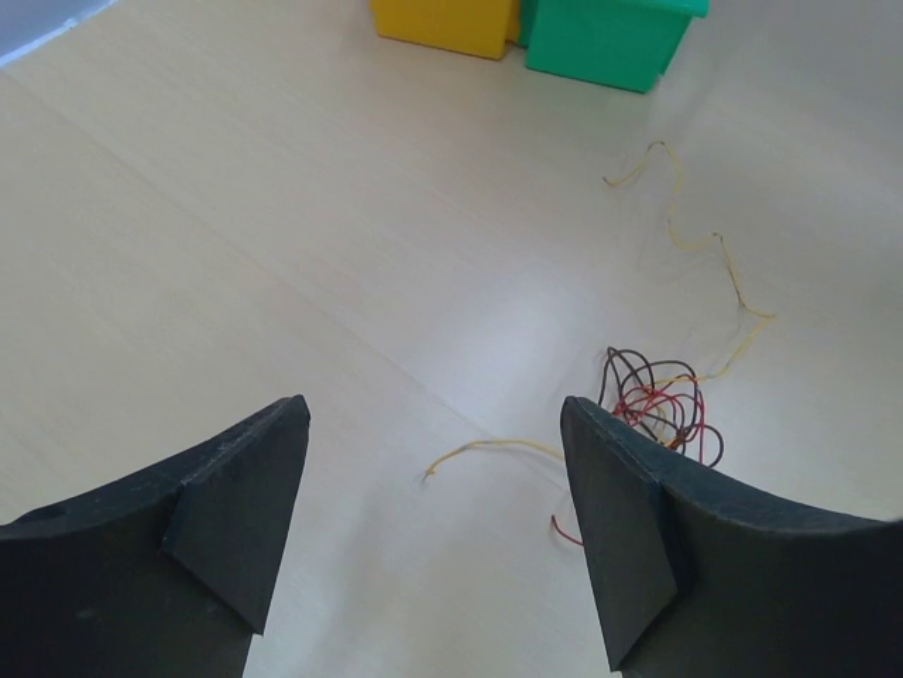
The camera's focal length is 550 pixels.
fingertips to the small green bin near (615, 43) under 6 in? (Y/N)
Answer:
N.
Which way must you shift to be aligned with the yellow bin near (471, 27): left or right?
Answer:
Easy: right.
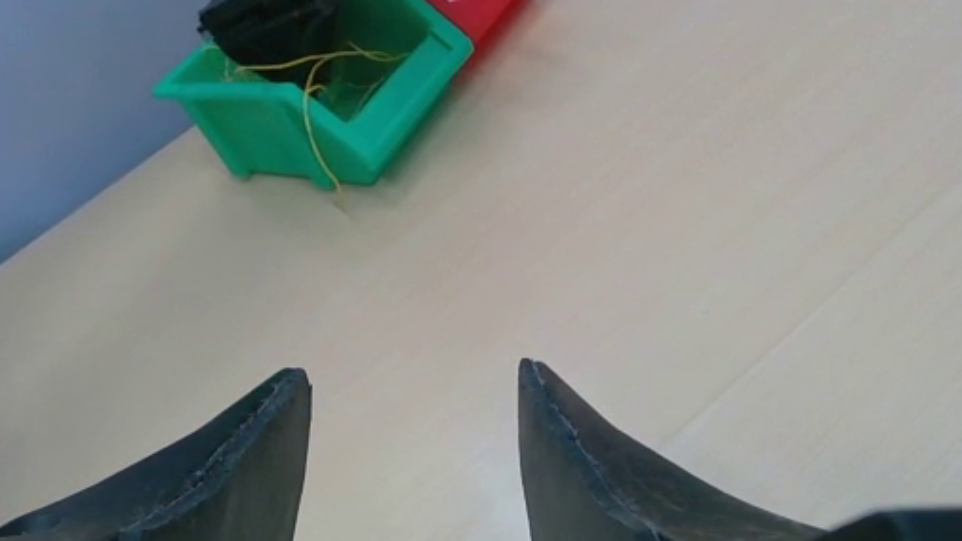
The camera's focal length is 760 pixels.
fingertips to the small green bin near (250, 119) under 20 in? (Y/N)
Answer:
Y.
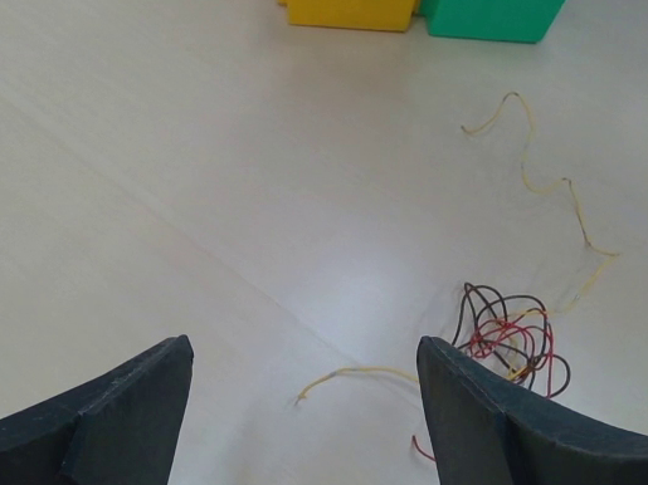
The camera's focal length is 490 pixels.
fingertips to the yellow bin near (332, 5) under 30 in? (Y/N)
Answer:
Y.
